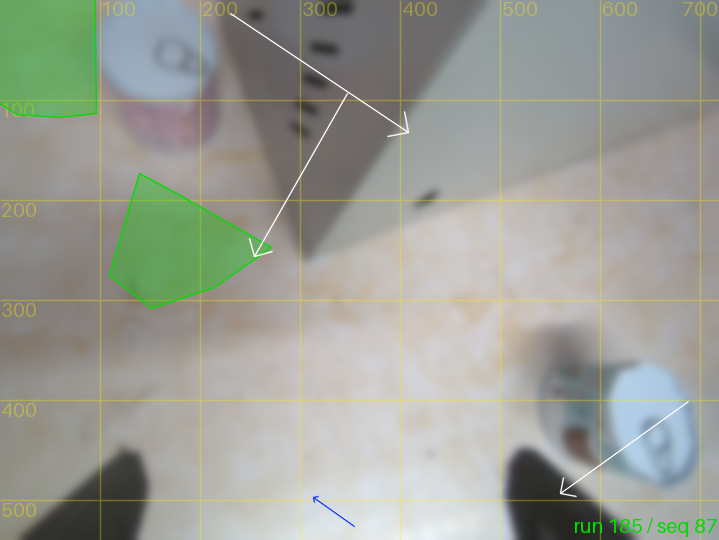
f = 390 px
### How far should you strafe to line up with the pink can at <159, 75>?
3.9 inches to the left.

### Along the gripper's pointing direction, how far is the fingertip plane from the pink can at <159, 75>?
Approx. 8.1 inches.

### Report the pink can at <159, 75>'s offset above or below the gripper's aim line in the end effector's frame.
2.9 inches up.

